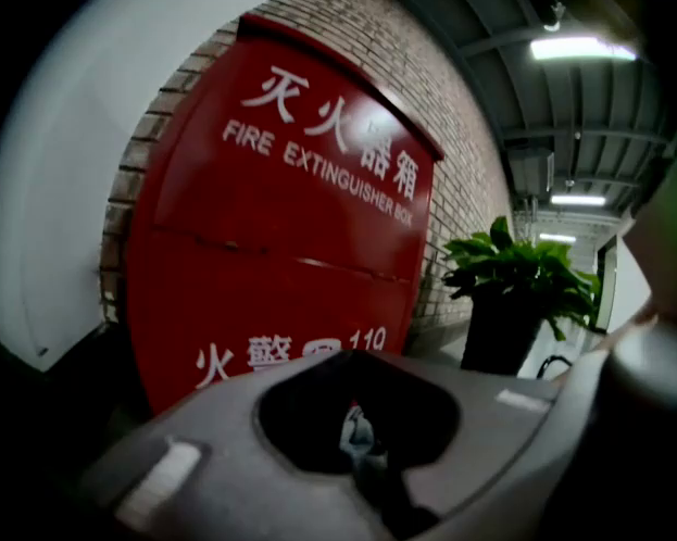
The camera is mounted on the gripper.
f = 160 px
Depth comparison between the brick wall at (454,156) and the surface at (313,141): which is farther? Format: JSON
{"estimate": "brick wall at (454,156)"}
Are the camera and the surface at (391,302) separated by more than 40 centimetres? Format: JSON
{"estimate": false}
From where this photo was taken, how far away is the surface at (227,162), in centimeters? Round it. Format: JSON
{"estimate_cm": 10}
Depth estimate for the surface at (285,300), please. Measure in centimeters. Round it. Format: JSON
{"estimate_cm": 14}
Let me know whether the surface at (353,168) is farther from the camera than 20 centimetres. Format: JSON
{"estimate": false}
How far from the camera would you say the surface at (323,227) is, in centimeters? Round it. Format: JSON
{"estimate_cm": 15}
